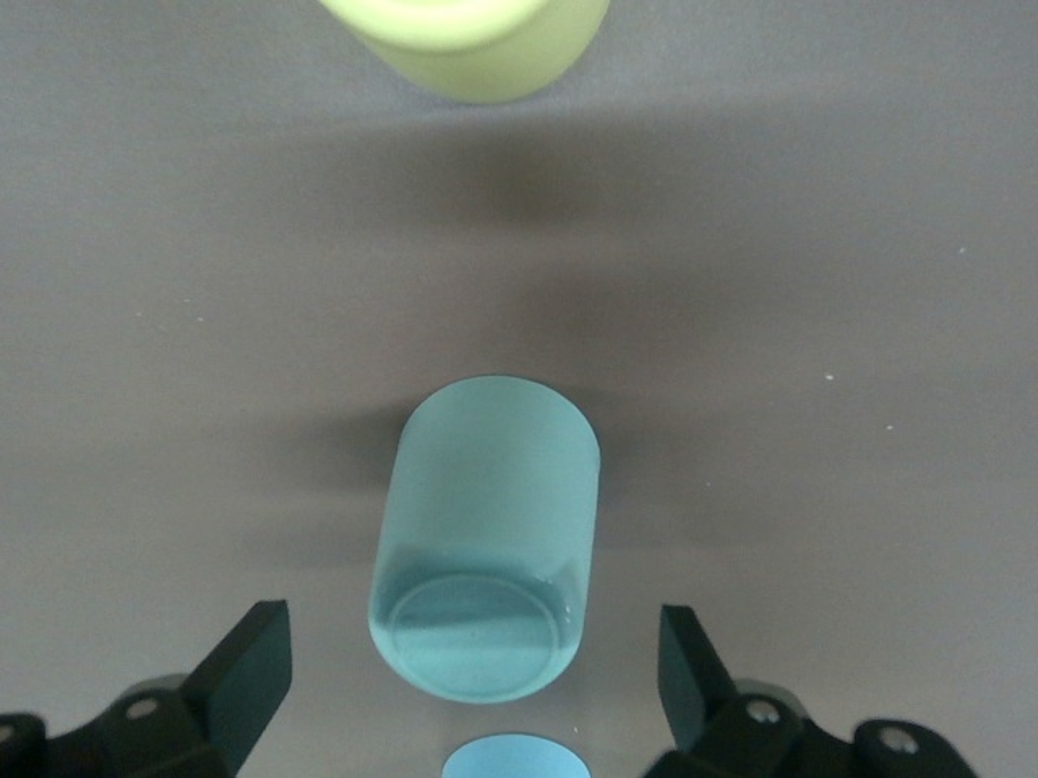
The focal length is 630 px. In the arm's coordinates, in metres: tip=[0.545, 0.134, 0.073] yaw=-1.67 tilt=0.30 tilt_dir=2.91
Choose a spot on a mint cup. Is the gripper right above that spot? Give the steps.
Mint cup: at (487, 543)
Spot straight below the gripper: (481, 619)
Error right in the image ≈ 0.002 m
Error up in the image ≈ 0.024 m
Image right, in the arm's axes = (cos(yaw), sin(yaw)) = (cos(-1.67), sin(-1.67)) = (-0.099, -0.995)
Image up, in the arm's axes = (-sin(yaw), cos(yaw)) = (0.995, -0.099)
Move = error right × image right + error up × image up = 0.002 × (-0.099, -0.995) + 0.024 × (0.995, -0.099) = (0.024, -0.004) m
Goal = tip + move = (0.545, 0.134) + (0.024, -0.004) = (0.569, 0.130) m
Length of the move = √(0.024² + (-0.004)²) = 0.024 m
Lined up (within 0.02 m)? 0.024 ≥ 0.02, so no
